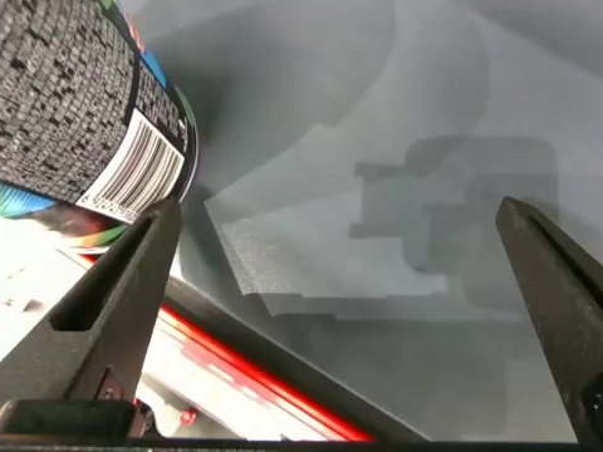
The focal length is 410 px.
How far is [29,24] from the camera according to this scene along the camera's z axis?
2.82 inches

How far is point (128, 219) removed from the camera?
4.81 inches

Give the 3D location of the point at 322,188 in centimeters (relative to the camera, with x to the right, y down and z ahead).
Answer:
(0.7, -1.2, 13.9)

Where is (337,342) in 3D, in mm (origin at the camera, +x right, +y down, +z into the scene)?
(11, 36, 129)

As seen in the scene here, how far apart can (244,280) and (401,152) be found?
0.068m

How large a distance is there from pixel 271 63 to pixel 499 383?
0.428ft

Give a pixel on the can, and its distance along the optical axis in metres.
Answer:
(43,113), 0.080 metres

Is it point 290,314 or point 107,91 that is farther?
point 290,314

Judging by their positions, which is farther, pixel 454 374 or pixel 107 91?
pixel 454 374

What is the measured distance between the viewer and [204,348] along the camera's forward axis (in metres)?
0.135

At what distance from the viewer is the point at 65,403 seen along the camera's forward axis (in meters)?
0.062

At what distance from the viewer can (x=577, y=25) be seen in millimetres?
151

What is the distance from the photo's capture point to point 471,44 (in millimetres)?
149

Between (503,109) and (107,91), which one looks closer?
(107,91)

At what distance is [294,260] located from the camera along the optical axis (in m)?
0.133

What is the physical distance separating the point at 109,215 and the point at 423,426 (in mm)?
110

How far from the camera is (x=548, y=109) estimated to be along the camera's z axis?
0.145 m
